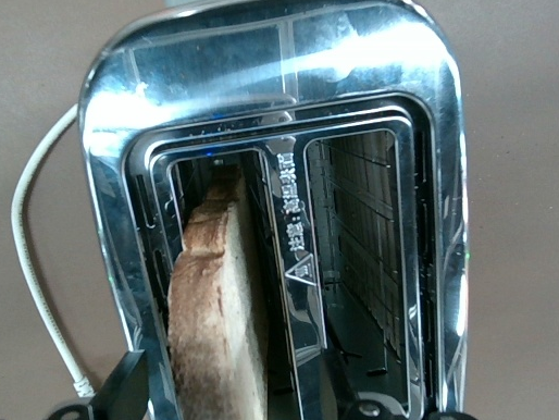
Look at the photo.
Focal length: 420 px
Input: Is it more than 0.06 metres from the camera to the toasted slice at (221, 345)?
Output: yep
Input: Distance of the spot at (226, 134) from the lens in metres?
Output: 0.153
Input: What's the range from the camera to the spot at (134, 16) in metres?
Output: 0.301
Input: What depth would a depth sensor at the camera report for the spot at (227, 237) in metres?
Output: 0.162
